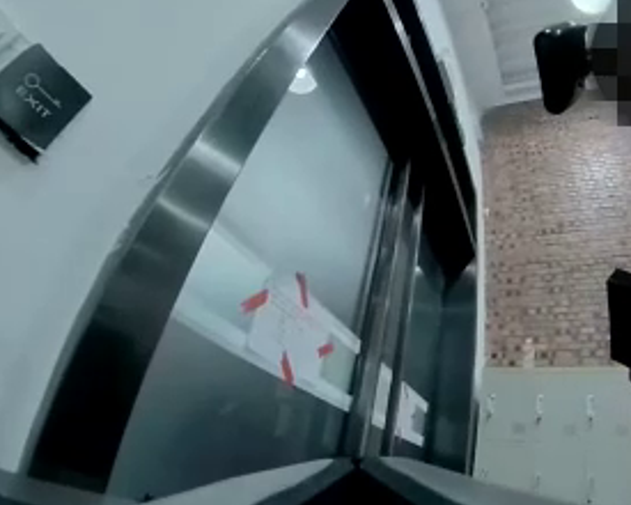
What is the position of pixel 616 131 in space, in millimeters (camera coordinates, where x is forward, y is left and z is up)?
(3153, -3457, 1560)

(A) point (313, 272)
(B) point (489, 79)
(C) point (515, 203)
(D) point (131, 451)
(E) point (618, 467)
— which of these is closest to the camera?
(D) point (131, 451)

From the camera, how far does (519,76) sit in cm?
426.1

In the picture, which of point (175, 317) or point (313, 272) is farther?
point (313, 272)

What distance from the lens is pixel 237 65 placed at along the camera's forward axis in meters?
0.56

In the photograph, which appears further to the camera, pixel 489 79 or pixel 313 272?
pixel 489 79

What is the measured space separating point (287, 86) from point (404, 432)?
149.5cm

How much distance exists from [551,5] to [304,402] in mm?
5318

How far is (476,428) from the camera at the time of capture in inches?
68.30

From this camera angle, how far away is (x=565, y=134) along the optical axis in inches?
138.48

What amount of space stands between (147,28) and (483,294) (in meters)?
2.64

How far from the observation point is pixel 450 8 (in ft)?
11.63

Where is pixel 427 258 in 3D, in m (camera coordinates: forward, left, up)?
(2.107, -0.706, -0.027)

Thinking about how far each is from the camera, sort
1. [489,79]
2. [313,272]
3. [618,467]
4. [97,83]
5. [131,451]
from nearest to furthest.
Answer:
[97,83] → [131,451] → [313,272] → [618,467] → [489,79]

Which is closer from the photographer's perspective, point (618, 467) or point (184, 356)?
point (184, 356)

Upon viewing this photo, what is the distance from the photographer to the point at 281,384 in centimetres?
81.8

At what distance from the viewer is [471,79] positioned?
4.22m

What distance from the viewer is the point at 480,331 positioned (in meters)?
2.19

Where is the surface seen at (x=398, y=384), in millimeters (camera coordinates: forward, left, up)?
(1266, -320, -519)

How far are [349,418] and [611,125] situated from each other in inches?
181.47

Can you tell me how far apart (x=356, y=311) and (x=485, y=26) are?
4364mm

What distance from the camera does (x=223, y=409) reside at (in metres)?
0.66

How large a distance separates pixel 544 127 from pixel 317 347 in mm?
4414
